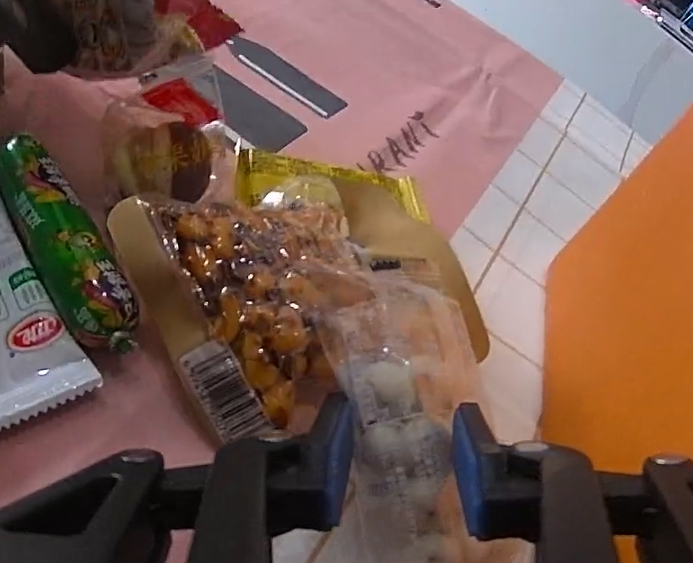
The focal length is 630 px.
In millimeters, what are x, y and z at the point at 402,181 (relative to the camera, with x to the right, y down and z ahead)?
(24, -44, 275)

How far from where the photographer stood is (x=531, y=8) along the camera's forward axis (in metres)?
1.48

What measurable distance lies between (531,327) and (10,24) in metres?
0.23

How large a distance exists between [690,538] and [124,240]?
0.526 feet

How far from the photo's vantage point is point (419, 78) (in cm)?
36.5

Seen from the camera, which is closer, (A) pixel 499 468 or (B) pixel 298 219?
(A) pixel 499 468

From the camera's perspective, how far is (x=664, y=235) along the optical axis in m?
0.20

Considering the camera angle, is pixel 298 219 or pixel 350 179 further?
pixel 350 179

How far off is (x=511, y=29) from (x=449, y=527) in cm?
162.3

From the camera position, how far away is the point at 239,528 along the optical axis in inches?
2.82

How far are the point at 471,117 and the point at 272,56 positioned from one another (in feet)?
0.40

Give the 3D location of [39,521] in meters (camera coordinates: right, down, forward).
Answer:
(-0.041, 0.032, 0.073)

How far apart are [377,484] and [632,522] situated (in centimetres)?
5.9

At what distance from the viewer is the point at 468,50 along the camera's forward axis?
1.386 ft

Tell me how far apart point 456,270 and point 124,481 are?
15.9cm

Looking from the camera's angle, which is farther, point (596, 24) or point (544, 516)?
point (596, 24)

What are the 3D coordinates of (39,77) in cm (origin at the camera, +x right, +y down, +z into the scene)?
(-13.2, -8.5, 23.7)

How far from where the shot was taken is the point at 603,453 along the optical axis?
18.5 cm

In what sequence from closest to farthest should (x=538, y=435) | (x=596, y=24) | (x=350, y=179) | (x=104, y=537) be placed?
(x=104, y=537)
(x=538, y=435)
(x=350, y=179)
(x=596, y=24)

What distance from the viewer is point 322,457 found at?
98 mm

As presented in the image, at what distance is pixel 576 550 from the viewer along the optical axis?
2.50 inches

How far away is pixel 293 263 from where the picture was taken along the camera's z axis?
189mm

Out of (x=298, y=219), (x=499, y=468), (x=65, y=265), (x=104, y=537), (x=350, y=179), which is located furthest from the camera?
(x=350, y=179)
